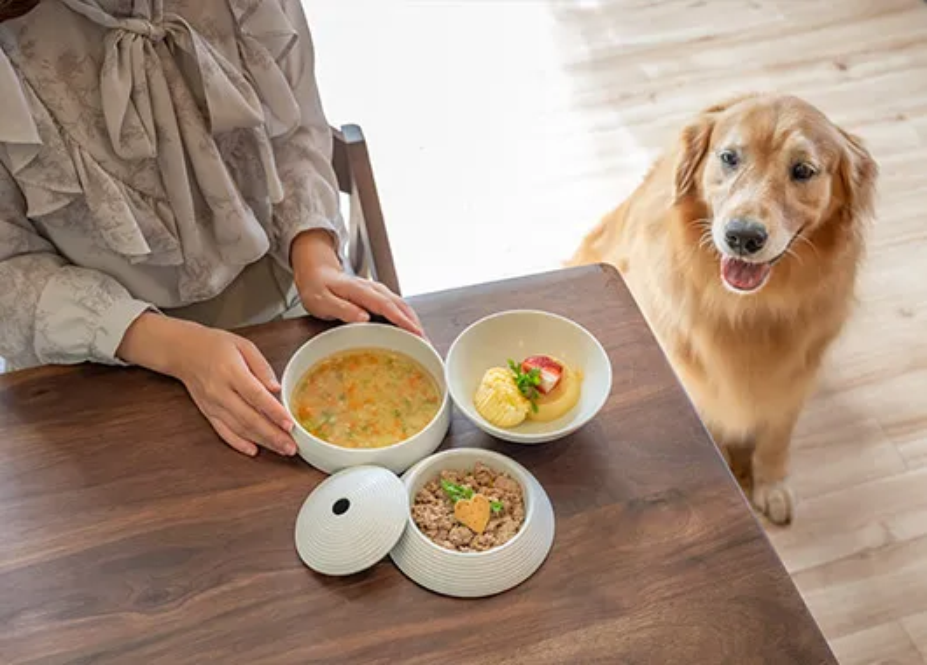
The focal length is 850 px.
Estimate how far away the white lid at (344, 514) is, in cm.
75.6
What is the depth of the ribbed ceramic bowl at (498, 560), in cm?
74.8
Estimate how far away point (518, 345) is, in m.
0.918
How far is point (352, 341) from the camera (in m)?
0.871
